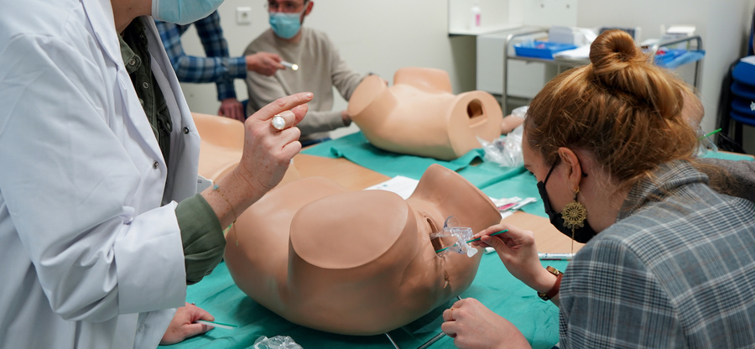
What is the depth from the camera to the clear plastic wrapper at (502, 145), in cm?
227.9
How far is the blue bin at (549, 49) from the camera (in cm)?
355.9
